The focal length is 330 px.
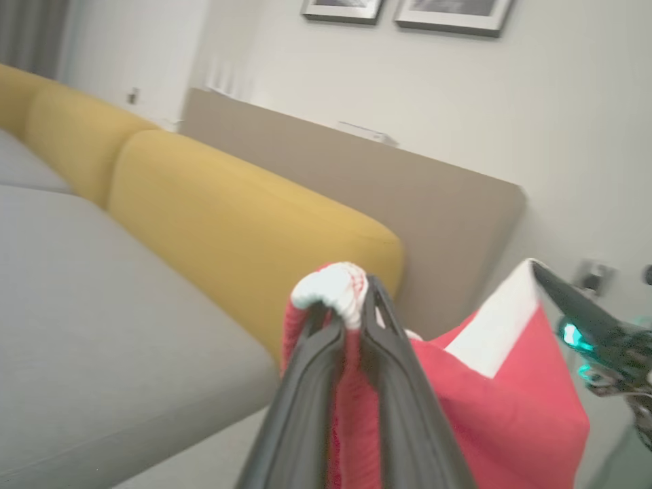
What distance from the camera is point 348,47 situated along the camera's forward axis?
4.614 ft

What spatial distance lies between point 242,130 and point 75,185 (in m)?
0.800

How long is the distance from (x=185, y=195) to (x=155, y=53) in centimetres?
124.8

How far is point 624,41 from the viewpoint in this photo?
850mm

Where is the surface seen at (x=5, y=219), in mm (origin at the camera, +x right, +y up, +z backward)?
(-798, 64, -859)

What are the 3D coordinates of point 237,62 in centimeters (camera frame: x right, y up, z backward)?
(-44.4, 92.2, -174.7)

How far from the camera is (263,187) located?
92.5cm

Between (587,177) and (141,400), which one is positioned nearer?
(141,400)

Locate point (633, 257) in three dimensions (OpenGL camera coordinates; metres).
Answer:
(0.830, -0.034, -0.816)

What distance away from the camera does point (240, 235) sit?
0.903 metres

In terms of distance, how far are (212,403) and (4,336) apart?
32.2 centimetres

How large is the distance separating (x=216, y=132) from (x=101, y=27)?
1578mm

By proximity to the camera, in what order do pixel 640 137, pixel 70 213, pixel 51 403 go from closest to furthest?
pixel 51 403
pixel 640 137
pixel 70 213

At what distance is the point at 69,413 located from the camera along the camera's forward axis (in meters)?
0.433

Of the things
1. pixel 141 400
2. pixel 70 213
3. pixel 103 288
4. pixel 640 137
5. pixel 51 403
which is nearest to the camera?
pixel 51 403

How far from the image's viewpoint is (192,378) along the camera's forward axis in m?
0.571

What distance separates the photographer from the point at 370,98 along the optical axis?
4.368ft

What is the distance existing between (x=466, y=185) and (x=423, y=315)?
37.1 centimetres

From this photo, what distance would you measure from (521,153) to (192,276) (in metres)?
1.072

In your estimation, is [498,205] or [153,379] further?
[498,205]

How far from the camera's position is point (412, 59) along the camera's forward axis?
48.54 inches

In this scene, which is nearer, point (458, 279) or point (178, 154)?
point (458, 279)

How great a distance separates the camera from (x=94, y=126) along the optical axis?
1.475 meters
